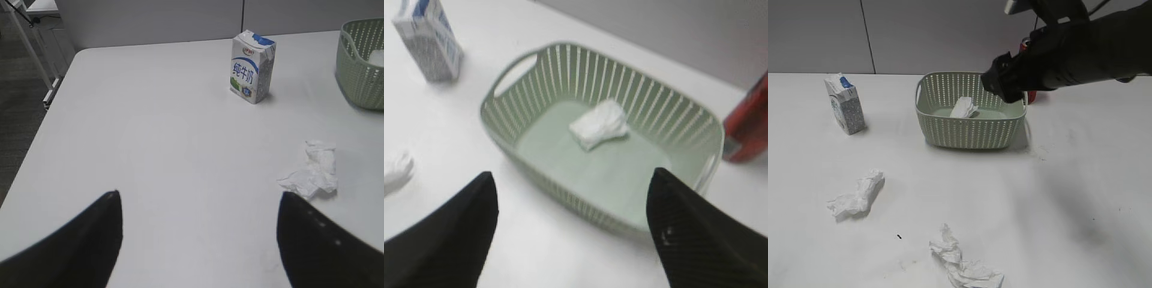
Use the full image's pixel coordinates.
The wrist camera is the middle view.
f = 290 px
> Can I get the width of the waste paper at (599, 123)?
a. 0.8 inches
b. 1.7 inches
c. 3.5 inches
b
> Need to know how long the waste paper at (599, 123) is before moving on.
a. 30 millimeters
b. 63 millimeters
b
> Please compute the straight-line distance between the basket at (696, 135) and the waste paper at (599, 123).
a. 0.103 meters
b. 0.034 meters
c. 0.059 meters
a
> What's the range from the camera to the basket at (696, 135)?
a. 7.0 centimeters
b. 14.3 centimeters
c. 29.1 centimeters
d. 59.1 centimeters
c
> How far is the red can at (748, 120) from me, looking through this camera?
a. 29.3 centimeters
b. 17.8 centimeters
a
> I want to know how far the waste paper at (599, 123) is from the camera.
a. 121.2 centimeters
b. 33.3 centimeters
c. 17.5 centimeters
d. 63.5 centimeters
b
